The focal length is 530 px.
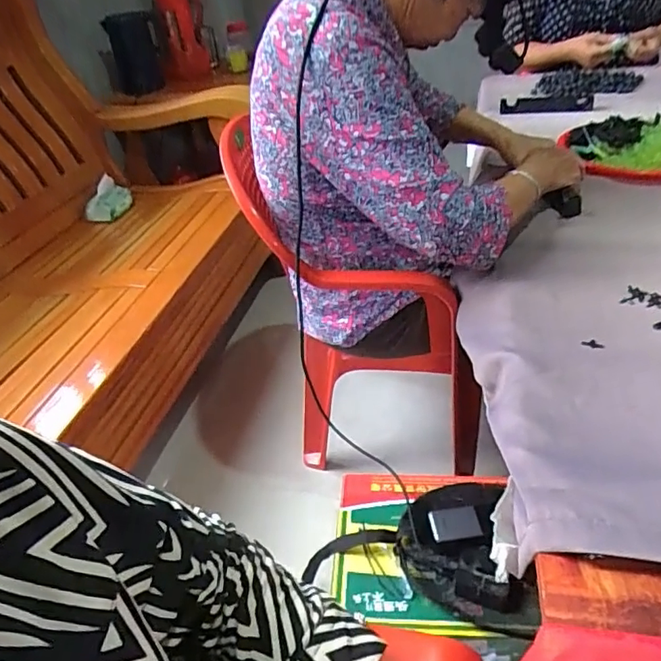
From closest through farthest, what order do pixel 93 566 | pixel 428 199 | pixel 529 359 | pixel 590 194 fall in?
pixel 93 566 < pixel 529 359 < pixel 428 199 < pixel 590 194

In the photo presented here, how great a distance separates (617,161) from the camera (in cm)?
91.8

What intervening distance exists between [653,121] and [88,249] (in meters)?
1.540

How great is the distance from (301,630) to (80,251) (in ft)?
5.248

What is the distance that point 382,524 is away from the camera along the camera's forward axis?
0.909 meters

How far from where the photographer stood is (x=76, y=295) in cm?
128.5

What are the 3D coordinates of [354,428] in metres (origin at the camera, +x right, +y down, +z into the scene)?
(0.058, 0.235, 1.271)

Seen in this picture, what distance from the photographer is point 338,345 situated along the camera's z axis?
0.903 metres

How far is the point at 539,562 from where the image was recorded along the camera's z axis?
16.04 inches

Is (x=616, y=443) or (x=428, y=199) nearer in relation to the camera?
(x=616, y=443)

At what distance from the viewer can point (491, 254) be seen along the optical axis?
709 millimetres

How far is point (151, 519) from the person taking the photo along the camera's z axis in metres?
0.300

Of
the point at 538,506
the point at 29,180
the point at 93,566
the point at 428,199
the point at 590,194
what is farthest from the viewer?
the point at 29,180

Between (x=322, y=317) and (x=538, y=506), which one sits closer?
(x=538, y=506)

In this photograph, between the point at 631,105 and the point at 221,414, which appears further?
the point at 221,414

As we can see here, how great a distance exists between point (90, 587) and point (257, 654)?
6.01 inches

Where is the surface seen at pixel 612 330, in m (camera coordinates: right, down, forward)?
(0.315, 0.000, 0.591)

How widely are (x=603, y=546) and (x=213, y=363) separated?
5.081 ft

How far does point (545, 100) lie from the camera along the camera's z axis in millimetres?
1353

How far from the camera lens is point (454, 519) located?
0.859m

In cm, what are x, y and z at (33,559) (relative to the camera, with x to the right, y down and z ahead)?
(-12.2, 9.4, 21.7)

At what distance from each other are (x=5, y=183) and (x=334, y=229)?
1146 mm

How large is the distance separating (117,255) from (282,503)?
0.982 meters
